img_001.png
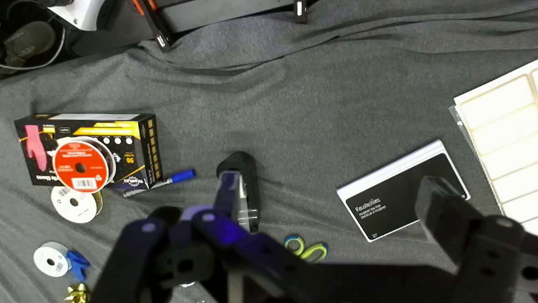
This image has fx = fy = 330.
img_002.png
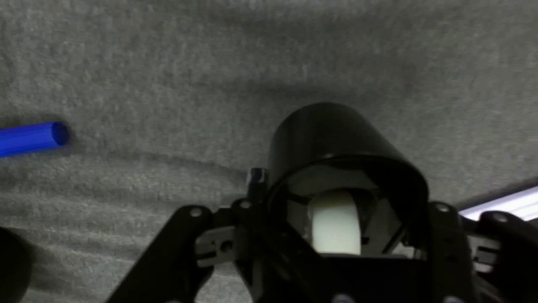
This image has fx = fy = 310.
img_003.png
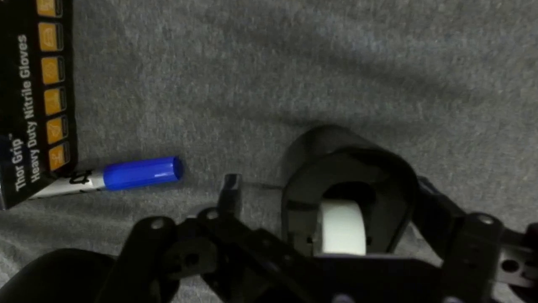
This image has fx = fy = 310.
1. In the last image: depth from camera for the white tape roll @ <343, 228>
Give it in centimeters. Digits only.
14.8
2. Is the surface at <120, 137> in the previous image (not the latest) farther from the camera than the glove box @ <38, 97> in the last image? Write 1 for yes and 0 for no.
1
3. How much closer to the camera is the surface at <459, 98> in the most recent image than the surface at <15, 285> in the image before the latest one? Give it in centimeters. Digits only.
3.2
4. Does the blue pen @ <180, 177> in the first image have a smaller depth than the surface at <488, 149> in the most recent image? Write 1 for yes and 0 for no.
0
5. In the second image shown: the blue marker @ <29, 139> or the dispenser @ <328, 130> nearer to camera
dispenser
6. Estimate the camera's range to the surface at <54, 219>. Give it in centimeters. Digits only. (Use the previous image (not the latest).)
23.1
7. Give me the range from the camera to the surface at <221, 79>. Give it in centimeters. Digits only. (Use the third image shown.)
19.1
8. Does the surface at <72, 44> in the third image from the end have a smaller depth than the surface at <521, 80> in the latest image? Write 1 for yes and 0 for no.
0
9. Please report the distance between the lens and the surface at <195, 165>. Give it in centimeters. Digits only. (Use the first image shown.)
65.9
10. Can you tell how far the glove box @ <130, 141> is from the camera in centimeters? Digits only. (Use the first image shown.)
59.9
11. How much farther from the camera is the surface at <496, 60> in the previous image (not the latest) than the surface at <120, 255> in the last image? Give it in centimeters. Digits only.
11.3
